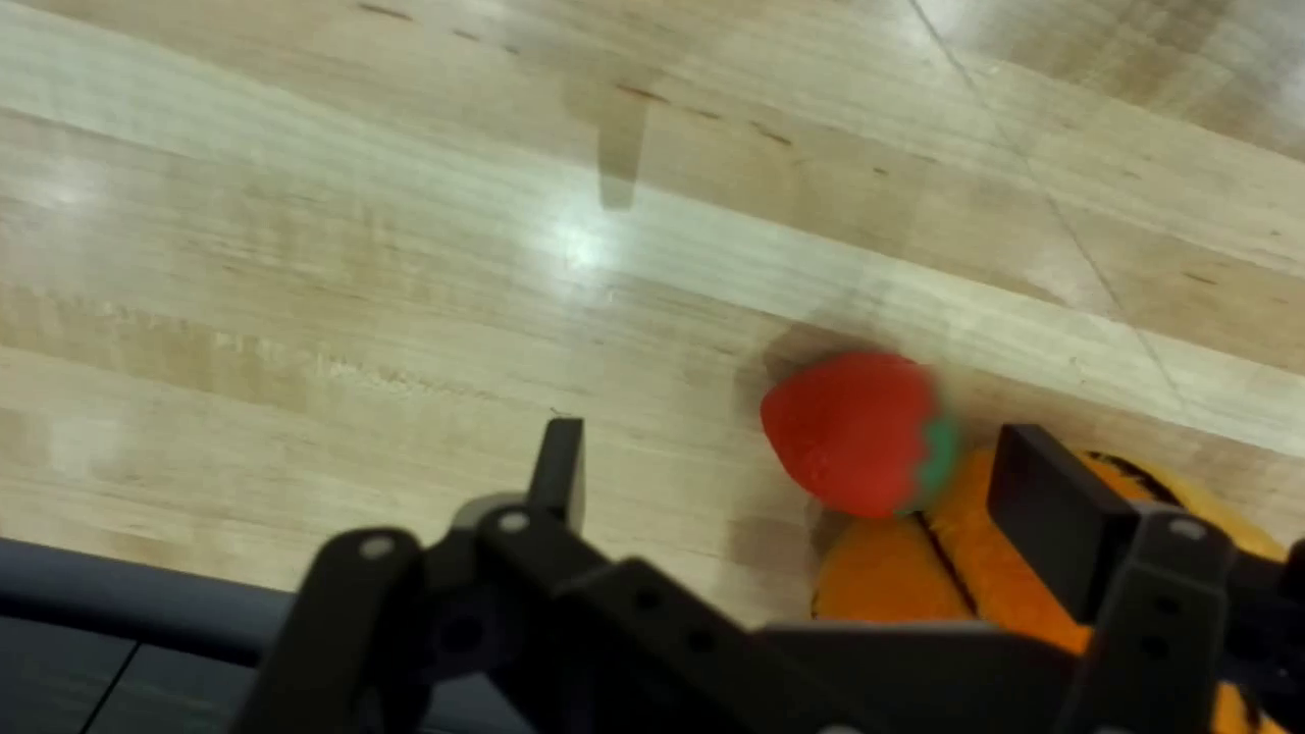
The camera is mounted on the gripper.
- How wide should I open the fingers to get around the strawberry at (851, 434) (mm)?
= 44
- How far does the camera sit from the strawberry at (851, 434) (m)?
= 0.192
